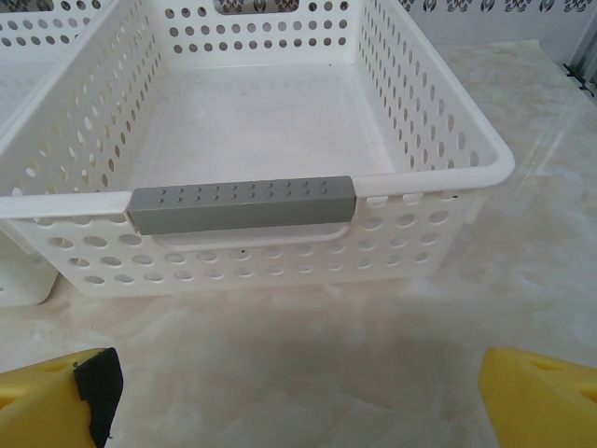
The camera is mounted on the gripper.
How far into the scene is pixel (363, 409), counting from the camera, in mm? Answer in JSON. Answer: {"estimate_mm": 158}
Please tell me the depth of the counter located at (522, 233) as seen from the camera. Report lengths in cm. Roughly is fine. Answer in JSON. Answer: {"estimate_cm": 22}
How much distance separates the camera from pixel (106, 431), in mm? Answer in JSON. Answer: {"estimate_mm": 89}
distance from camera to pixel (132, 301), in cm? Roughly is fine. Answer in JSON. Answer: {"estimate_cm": 20}
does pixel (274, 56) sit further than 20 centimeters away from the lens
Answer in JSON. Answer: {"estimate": true}
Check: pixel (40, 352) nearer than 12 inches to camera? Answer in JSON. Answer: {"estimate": true}
